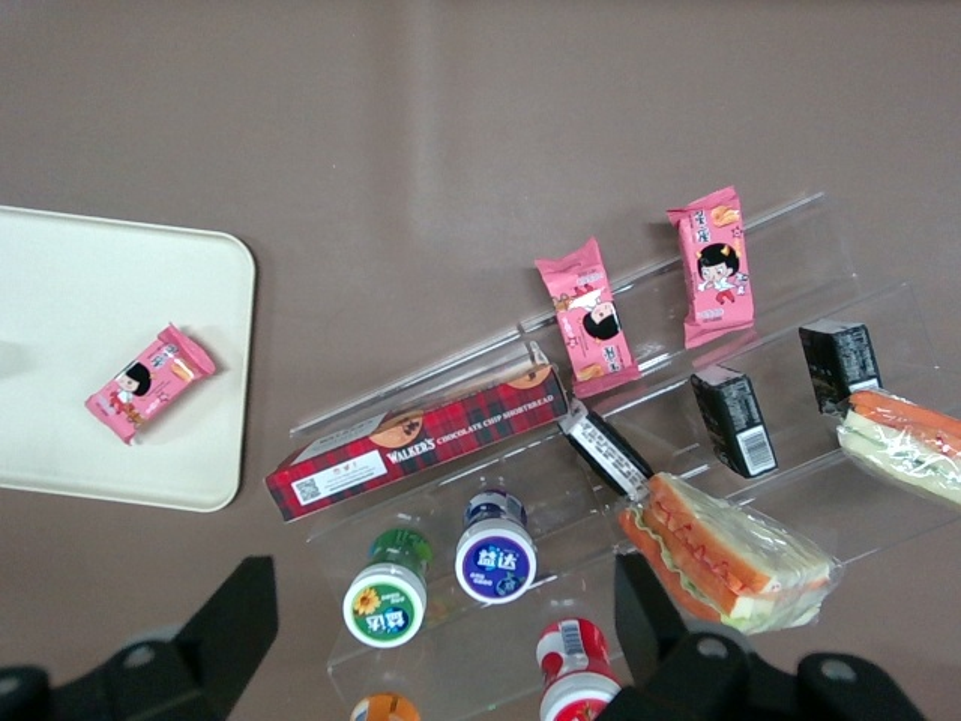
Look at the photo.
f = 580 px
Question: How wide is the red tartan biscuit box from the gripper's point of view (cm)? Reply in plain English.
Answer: 4.6 cm

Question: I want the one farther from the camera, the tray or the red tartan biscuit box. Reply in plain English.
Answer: the tray

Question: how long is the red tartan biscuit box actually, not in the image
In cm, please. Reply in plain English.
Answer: That's around 23.7 cm.

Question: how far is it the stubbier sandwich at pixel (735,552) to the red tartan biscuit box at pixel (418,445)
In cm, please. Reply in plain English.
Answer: Approximately 22.9 cm.

